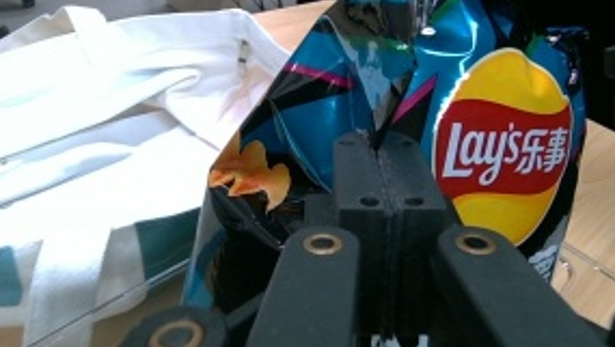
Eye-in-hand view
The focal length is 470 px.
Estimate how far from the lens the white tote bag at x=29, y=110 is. 0.351 meters.
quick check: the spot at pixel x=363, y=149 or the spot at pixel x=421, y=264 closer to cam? The spot at pixel x=421, y=264.
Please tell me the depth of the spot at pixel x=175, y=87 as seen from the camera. 0.396 meters.
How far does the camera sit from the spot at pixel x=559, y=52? 0.134 meters.
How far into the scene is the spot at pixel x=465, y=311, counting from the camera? 0.064 meters.
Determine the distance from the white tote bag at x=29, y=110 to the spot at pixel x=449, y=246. 0.365 meters.
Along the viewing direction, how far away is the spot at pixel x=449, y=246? 0.072 meters.
